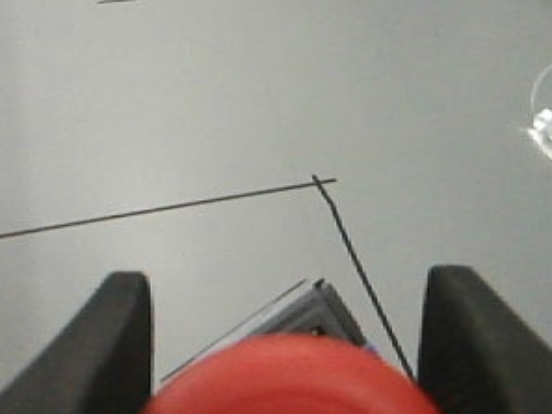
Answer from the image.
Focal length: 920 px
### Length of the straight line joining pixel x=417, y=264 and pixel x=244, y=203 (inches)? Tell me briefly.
Pixel x=417, y=264 and pixel x=244, y=203 are 12.6in apart.

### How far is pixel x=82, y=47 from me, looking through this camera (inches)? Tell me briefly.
Along the camera's viewing axis, pixel x=82, y=47 is 78.1in out.

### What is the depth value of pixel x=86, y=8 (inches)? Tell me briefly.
Pixel x=86, y=8 sits 82.8in from the camera.

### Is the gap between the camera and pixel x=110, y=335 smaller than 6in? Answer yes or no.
yes

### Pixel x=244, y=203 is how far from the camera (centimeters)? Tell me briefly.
Relative to the camera, pixel x=244, y=203 sits at a depth of 162.8cm.

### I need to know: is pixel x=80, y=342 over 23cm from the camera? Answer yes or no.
no

